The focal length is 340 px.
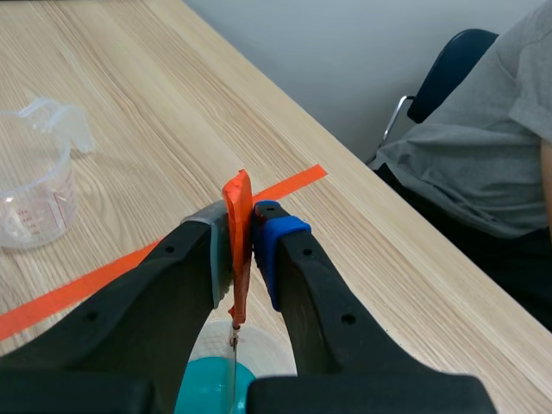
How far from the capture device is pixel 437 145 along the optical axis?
0.620 m

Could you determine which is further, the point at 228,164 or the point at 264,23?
the point at 264,23

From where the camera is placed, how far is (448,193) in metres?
0.636

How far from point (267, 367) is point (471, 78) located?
0.619 meters

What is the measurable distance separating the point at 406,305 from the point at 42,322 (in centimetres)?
32.8

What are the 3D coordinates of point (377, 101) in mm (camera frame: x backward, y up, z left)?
(-916, 282, -262)

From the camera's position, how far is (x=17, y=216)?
250 mm

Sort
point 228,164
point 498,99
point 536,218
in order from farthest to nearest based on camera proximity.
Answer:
1. point 536,218
2. point 498,99
3. point 228,164

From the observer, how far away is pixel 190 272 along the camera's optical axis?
0.290 ft

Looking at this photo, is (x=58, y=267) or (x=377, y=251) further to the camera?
(x=377, y=251)

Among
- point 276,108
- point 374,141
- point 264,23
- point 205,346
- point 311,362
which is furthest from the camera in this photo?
point 374,141

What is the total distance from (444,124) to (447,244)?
0.324m

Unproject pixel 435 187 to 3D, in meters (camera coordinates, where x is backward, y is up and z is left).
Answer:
(-0.645, 0.033, -0.297)

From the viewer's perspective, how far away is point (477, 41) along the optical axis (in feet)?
2.284

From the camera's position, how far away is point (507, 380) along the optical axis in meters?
0.319

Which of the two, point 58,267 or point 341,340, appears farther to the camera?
point 58,267

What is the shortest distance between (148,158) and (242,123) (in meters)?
0.137

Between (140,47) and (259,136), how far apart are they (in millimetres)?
247

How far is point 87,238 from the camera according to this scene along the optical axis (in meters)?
0.312

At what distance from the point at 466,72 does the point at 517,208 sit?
0.302 m

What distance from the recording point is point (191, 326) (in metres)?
0.095

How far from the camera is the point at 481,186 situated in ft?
1.963

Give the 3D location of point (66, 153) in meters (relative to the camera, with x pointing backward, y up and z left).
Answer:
(-0.263, 0.041, 0.169)
